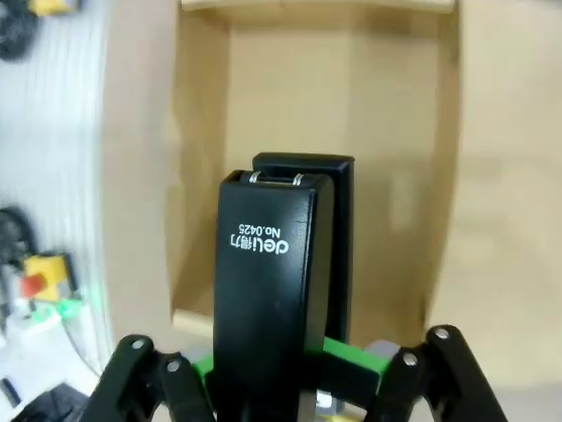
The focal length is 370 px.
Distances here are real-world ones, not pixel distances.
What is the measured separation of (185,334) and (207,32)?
30.1 cm

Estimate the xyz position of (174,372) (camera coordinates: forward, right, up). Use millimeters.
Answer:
(96, -31, -47)

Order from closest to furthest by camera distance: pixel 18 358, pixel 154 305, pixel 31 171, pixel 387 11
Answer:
pixel 387 11 → pixel 154 305 → pixel 18 358 → pixel 31 171

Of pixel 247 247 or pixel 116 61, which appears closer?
pixel 247 247

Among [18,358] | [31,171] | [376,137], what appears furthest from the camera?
[31,171]

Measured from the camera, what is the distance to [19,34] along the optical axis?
1.670 feet

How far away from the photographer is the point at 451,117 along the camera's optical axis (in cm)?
20.8

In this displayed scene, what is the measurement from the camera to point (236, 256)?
0.10 m

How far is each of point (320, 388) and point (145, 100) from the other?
1.016ft

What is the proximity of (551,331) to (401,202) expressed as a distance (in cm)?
15.6

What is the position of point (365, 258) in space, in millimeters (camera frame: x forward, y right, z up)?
(301, 71, -40)

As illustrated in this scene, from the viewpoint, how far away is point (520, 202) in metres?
0.18

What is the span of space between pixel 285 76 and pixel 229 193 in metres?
0.22

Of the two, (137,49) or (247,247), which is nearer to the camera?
(247,247)

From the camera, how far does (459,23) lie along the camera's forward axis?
17.4cm

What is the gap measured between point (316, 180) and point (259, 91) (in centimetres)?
22.6

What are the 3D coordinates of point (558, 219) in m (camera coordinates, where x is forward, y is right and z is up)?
(0.178, 0.170, -0.006)

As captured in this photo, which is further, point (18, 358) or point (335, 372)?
point (18, 358)

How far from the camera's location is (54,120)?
53.8 centimetres

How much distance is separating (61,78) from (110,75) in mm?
281

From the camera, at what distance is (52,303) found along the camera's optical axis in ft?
1.91

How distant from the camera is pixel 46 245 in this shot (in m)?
0.60

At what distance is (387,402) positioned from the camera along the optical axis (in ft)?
0.27
